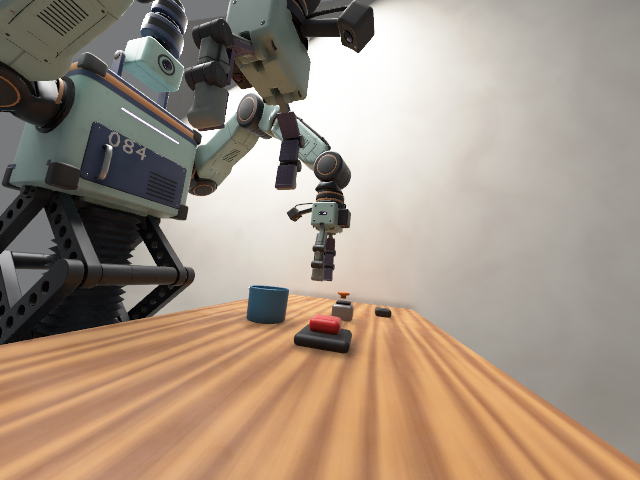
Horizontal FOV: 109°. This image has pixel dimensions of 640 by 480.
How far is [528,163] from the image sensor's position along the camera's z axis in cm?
111.8

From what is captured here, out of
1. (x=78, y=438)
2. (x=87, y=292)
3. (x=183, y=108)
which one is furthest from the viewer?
(x=183, y=108)

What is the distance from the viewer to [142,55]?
1.846ft

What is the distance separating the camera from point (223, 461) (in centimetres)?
15.5

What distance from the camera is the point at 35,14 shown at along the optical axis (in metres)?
0.350

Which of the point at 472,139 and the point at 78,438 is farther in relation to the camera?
the point at 472,139

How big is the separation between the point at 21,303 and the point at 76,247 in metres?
0.131

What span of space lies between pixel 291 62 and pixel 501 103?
1.475 meters

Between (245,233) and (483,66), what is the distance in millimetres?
1604

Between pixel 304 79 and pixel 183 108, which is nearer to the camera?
pixel 304 79

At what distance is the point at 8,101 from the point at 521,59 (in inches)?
75.97

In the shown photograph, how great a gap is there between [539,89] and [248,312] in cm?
170.9

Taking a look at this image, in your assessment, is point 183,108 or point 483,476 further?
point 183,108

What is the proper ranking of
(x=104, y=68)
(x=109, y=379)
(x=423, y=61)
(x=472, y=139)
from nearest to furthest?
(x=109, y=379) < (x=104, y=68) < (x=472, y=139) < (x=423, y=61)

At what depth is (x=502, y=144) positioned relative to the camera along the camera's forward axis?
115.4cm

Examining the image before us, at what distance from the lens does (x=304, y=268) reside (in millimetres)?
1246

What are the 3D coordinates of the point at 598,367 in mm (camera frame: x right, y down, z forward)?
(1154, 528, 946)

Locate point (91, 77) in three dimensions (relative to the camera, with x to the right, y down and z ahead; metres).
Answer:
(-0.468, -0.333, 0.468)

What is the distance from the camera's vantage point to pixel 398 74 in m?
1.321

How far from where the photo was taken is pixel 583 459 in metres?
0.192

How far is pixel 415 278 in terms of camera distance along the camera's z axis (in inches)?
44.58

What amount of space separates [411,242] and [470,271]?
0.297 m

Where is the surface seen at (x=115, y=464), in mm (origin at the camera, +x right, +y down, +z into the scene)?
(-129, 142, 144)
